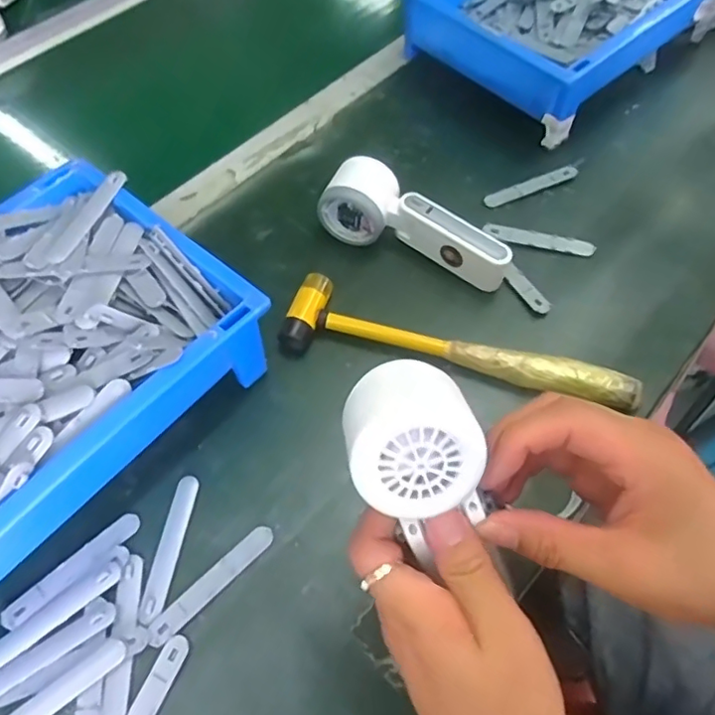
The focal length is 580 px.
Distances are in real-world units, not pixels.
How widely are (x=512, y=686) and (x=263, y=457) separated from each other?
0.229 m

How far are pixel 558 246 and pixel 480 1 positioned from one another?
1.031 ft

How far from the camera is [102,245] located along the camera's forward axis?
0.404 meters

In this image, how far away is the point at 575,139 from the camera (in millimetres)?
566

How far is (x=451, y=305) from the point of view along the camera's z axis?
489mm

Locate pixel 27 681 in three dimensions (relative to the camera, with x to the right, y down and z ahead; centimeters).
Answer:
(-19.7, 19.3, 34.6)

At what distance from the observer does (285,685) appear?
35.0 cm

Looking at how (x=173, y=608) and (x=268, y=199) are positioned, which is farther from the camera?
(x=268, y=199)

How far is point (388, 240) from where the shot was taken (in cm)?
50.9

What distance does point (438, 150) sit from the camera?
0.564 meters

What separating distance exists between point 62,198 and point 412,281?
283mm

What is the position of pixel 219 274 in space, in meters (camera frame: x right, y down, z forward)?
(-0.093, -0.056, 0.394)

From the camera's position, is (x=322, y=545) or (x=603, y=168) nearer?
(x=322, y=545)

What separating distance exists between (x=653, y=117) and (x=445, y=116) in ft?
0.707

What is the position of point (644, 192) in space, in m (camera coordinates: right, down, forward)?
(0.275, -0.158, 0.555)

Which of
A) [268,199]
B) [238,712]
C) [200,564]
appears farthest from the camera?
[268,199]

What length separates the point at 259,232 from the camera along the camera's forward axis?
527mm

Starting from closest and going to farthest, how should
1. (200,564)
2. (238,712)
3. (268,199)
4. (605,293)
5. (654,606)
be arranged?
(654,606) → (238,712) → (200,564) → (605,293) → (268,199)

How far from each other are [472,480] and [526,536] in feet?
0.146

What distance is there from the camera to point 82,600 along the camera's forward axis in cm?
36.6

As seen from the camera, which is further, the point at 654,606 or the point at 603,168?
the point at 603,168

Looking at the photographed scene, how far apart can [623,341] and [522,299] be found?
84mm

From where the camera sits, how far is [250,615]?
0.367 m
